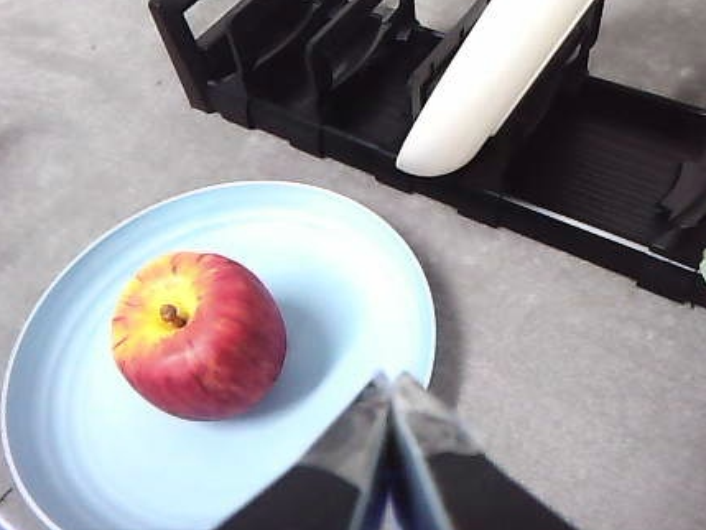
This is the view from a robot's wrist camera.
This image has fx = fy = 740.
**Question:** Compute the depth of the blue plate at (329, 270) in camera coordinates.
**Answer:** 383 millimetres

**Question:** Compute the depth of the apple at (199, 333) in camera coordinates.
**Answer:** 294 millimetres

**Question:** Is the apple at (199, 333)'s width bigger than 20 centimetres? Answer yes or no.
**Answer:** no

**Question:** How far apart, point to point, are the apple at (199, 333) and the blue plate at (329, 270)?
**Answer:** 102 millimetres

